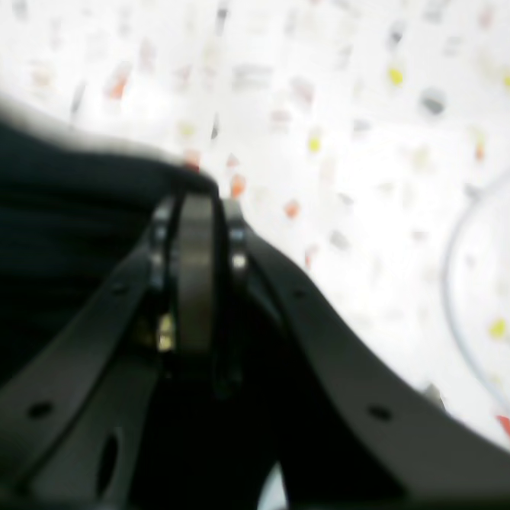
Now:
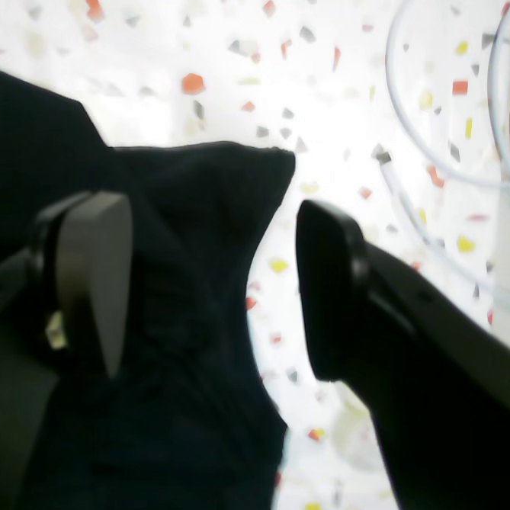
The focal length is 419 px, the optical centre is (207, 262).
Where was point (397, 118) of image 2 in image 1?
[457, 350]
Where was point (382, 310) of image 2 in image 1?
on the gripper
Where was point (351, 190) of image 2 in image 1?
hidden
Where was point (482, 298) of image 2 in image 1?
out of view
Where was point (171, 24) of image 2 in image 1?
hidden
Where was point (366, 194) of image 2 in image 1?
hidden
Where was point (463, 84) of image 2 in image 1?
out of view
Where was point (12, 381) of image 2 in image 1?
on the gripper
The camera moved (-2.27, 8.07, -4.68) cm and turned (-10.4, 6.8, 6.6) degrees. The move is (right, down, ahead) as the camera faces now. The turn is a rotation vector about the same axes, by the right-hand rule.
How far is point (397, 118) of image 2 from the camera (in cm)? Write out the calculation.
In image 1: (457, 350)
Lens distortion: small
Without the rotation = (457, 350) rotated by (10.4, -6.8, -6.6) degrees = (394, 246)
Shift in y = 246 − 118 = 128 px
Pixels from centre = 246 − 262 = -16 px
Depth = (focal length × move down − pixels from centre × move ahead) / shift = (419 × 8.07 − (-16) × (-4.68)) / 128 = (3381.33 − 74.88) / 128 = 3306.45 / 128 = 25.8 cm
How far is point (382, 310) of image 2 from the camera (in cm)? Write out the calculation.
In image 1: it moves with the camera, so can't triangulate
Depth by eye ≈ 7.7 cm
